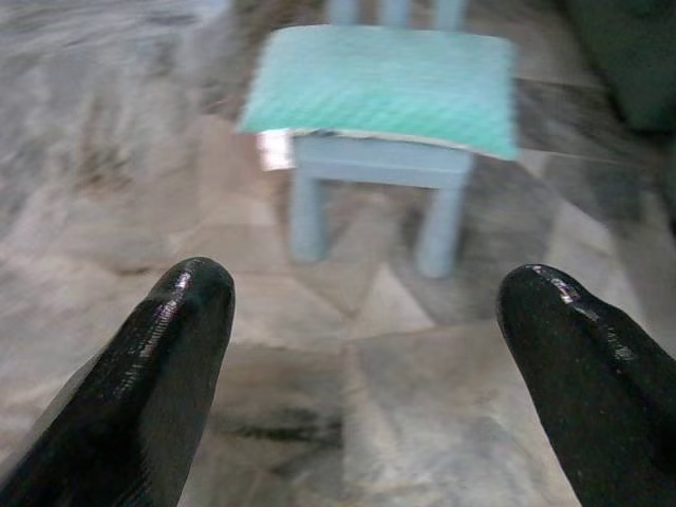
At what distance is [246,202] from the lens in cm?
96.1

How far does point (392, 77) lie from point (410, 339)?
45.8cm

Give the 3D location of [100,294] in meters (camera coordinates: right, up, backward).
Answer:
(-0.485, -0.076, -0.845)

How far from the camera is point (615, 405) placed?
0.06 metres

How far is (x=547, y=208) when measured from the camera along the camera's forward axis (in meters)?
0.93

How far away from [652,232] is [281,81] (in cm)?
80.9

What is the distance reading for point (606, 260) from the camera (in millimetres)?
854

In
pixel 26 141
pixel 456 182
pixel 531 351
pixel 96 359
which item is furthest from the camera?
pixel 26 141

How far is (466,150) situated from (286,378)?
1.638 ft

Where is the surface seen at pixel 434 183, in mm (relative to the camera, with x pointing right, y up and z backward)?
(140, 111, -657)

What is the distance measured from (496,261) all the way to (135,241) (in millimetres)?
757

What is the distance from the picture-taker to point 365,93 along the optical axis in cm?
61.8

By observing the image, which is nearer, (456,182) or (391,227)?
(456,182)

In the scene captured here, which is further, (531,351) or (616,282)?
(616,282)

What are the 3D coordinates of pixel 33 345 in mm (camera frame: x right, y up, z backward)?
(-591, -171, -803)

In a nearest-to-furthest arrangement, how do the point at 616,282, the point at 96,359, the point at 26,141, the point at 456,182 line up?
the point at 96,359 → the point at 456,182 → the point at 616,282 → the point at 26,141

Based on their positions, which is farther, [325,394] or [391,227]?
[391,227]

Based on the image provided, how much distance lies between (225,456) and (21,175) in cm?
83.8

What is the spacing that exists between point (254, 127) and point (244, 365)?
431 millimetres

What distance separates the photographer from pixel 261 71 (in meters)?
0.67

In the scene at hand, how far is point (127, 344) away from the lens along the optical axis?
0.217ft

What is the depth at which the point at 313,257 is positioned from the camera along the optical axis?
87.2 cm

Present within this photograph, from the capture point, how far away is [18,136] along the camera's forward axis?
3.604 feet
